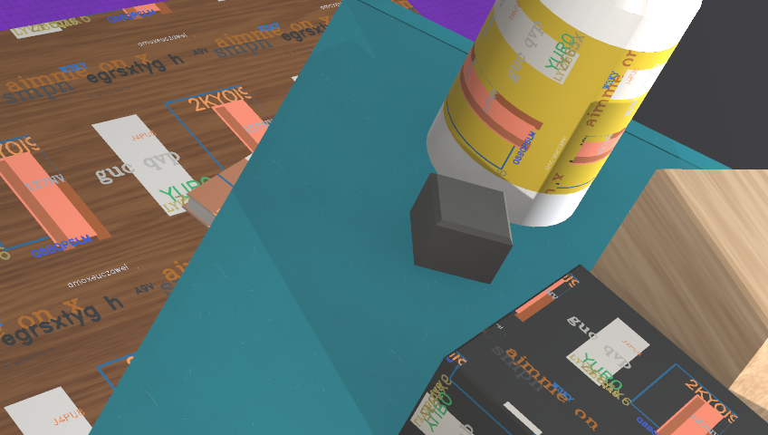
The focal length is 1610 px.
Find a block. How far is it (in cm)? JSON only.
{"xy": [460, 228], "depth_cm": 48.6}
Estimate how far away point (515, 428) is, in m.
0.402
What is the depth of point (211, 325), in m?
0.444
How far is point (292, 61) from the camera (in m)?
1.129
